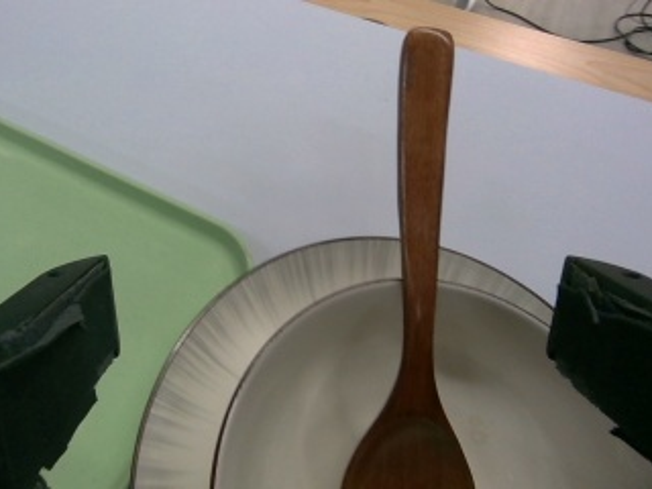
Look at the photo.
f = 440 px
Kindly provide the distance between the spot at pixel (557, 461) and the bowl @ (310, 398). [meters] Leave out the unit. 0.078
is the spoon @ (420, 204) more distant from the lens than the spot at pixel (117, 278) No.
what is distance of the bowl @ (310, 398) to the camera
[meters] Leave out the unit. 0.155
